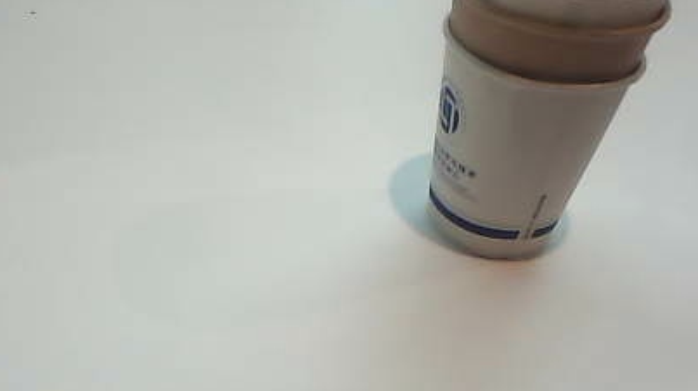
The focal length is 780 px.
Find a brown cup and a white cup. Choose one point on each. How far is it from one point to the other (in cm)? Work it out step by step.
Brown cup: pixel (529, 47), depth: about 25.8 cm
White cup: pixel (518, 139), depth: about 27.8 cm
Difference across the image: about 2.8 cm
Depth difference = 27.8 - 25.8 = 2.0 cm
Total distance = sqrt(difference across the image^2 + depth difference^2) = sqrt(2.8^2 + 2.0^2) = 3.4 cm
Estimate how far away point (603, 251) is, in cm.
33.2
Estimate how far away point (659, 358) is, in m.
0.285
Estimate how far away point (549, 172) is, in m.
0.293
